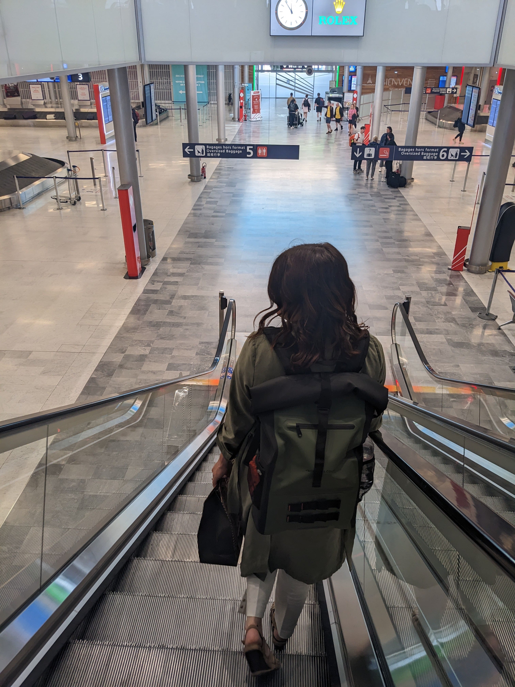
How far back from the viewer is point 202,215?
16.0m

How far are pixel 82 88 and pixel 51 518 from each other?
108ft

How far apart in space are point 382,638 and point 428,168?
23222 mm

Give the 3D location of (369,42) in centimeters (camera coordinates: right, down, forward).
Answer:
(209, -562, 1021)

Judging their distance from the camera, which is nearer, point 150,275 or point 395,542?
point 395,542

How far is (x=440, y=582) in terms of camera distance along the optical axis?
1768 mm

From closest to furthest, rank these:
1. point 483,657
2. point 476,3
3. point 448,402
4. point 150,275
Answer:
1. point 483,657
2. point 448,402
3. point 476,3
4. point 150,275

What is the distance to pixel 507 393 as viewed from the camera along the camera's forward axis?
4301 millimetres

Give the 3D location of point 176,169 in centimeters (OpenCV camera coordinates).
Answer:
(-317, -677, 2131)

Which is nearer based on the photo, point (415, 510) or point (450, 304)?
point (415, 510)

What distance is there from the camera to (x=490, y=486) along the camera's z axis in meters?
2.56

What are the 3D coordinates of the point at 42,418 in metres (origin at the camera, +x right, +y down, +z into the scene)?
(-0.89, 0.31, 2.26)

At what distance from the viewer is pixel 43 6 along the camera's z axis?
267 inches

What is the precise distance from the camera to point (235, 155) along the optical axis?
14.0m

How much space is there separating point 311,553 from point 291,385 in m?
0.73

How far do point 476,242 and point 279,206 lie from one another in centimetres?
658

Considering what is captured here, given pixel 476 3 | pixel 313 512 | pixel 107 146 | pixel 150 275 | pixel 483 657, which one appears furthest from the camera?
pixel 107 146

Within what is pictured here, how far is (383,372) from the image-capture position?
182cm

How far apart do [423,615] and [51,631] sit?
142cm

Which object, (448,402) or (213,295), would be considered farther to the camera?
(213,295)

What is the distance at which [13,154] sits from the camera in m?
21.2

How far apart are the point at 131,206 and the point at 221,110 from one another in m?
14.6

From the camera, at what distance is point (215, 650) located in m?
2.21
